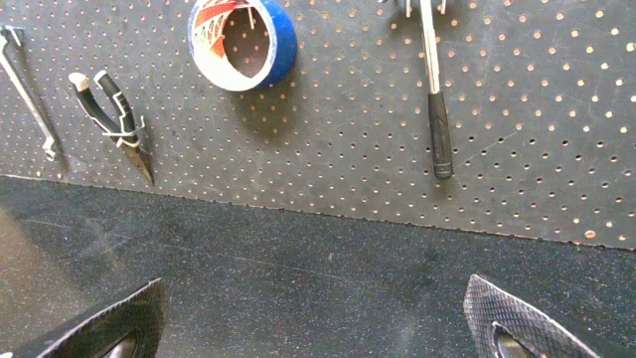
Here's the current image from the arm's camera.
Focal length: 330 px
What's the range from the camera to the point at (581, 52)? Answer in a sentence. Answer: It's roughly 260 mm from the lens.
What's the depth of the point at (606, 156) in this frame? Tell me briefly. Answer: Looks like 286 mm.
Find the depth of the point at (621, 104). Answer in a sentence. Answer: I'd estimate 267 mm.
Need depth of the point at (97, 182) from the camera. Tell me briefly. Answer: Depth: 518 mm.
From where the camera stands, is the point at (51, 34) or the point at (252, 51) closer? Answer in a sentence. Answer: It looks like the point at (252, 51) is nearer.
Less than 500 mm from the camera: is that where the point at (276, 249) is? Answer: yes
